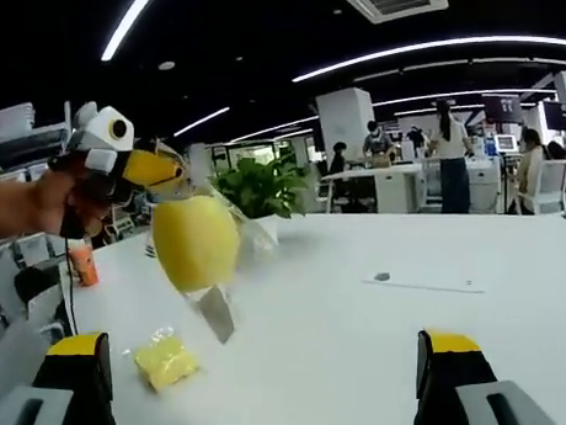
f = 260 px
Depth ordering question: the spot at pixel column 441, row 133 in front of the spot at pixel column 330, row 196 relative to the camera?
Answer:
yes
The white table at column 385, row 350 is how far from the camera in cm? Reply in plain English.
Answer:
I'd estimate 33 centimeters.
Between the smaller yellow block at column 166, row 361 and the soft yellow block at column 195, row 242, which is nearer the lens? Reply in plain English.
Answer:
The soft yellow block is nearer the lens.
